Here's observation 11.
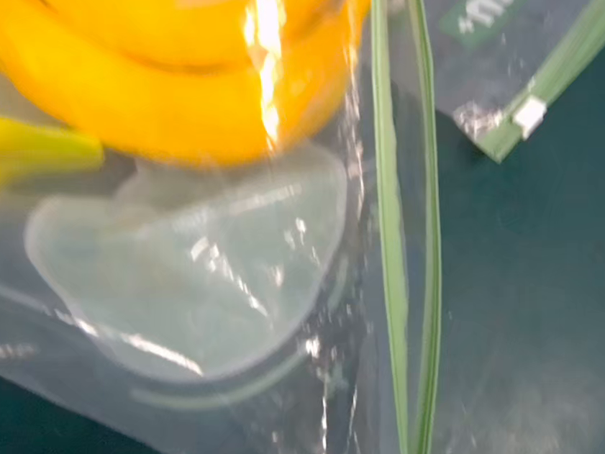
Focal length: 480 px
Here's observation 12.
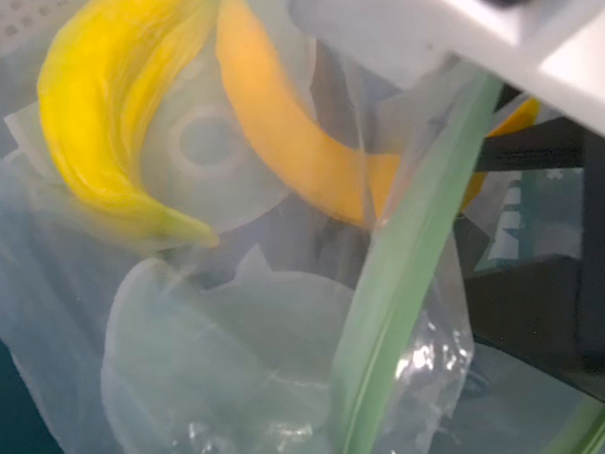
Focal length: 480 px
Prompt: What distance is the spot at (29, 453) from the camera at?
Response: 20.7 centimeters from the camera.

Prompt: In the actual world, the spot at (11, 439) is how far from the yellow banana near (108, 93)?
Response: Just about 13.2 centimeters.

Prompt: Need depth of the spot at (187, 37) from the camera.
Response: The spot at (187, 37) sits about 22.7 centimeters away.

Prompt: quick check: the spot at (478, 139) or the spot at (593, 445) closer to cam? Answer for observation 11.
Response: Pretty sure it's the spot at (593, 445).

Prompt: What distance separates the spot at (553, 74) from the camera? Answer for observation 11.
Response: 22.0 centimeters.

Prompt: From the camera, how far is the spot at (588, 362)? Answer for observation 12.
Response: Somewhere near 9.8 centimeters.

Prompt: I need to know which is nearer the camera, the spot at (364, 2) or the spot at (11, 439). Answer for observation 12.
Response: Looks like the spot at (364, 2).

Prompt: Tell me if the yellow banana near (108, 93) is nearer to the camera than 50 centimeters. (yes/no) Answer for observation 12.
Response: Yes.

